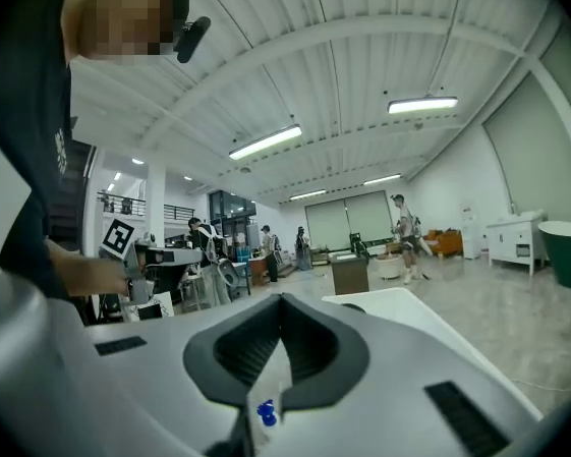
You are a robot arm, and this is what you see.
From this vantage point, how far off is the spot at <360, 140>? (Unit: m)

2.35 m

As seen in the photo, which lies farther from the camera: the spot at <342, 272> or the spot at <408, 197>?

the spot at <408, 197>

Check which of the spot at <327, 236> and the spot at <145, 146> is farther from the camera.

the spot at <327, 236>

